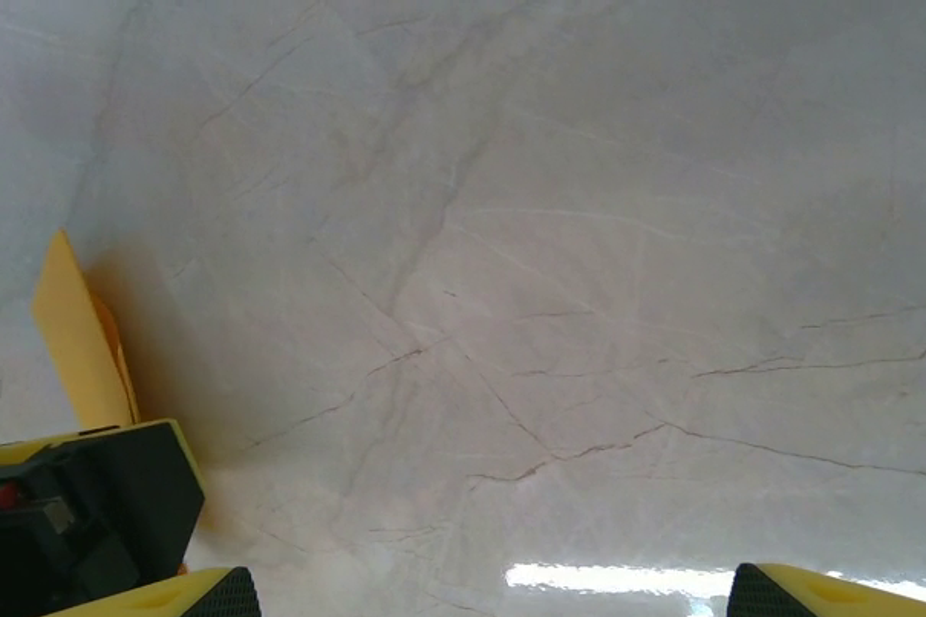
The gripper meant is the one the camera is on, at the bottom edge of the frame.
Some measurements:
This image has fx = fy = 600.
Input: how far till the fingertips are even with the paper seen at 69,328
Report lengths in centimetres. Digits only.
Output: 18.9
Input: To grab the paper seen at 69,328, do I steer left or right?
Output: left
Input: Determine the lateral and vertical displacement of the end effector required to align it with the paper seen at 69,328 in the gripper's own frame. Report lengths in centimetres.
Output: 19.5 left, 3.3 down
